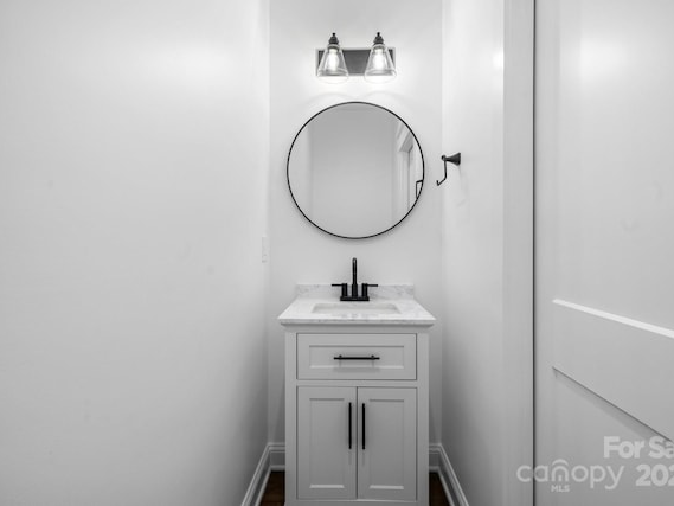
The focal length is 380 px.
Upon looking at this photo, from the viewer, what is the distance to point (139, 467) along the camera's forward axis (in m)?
0.75

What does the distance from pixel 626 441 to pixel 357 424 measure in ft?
3.10

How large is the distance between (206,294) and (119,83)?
1.96ft

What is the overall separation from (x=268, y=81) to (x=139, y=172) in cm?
140

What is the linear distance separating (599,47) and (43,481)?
49.4 inches

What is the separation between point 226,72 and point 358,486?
1.61 metres

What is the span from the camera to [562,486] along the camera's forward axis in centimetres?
94

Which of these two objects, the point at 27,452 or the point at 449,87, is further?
the point at 449,87

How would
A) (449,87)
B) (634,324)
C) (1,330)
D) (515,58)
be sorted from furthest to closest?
(449,87) → (515,58) → (634,324) → (1,330)

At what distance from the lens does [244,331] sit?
5.02 ft

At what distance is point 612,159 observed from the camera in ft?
2.52

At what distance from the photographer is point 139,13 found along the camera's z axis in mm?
753

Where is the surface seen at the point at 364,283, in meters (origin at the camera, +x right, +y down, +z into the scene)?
(0.14, 0.16, 1.92)

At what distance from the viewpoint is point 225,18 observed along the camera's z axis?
50.4 inches

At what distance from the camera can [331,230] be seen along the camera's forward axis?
1.98m

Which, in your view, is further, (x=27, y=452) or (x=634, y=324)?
(x=634, y=324)

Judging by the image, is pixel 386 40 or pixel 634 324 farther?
pixel 386 40

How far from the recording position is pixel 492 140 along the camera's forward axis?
118 cm

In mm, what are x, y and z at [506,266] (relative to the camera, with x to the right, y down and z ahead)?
(496, 38, 1092)

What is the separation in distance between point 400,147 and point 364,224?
0.45 meters

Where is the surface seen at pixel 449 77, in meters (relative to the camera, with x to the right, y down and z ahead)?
(0.54, -0.84, 1.80)

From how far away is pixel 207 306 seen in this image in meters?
1.11

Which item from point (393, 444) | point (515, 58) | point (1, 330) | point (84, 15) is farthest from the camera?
point (393, 444)
